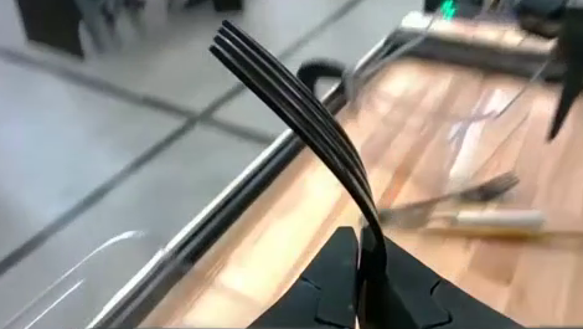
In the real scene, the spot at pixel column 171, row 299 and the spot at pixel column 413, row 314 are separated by 35.6 centimeters, point to point.
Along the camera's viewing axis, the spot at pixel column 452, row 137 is 50.4 centimeters out.
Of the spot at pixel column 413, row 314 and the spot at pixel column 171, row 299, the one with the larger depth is the spot at pixel column 171, row 299.
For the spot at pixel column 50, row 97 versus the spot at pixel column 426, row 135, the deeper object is the spot at pixel column 50, row 97.
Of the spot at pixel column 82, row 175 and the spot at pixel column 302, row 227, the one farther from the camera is the spot at pixel column 82, row 175.
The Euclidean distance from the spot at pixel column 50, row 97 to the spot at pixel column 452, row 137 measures 279.8 centimeters.
